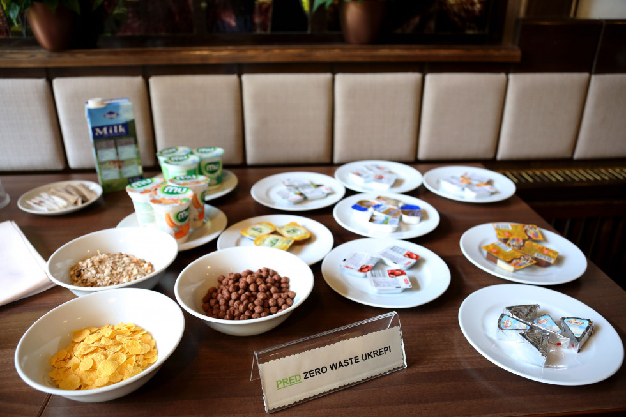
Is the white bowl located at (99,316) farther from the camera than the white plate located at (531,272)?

no

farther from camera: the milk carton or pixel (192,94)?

pixel (192,94)

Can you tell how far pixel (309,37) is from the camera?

1609 millimeters

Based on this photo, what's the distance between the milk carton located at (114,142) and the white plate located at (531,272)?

828 millimeters

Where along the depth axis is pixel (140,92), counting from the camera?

1462 millimeters

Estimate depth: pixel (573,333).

724 millimeters

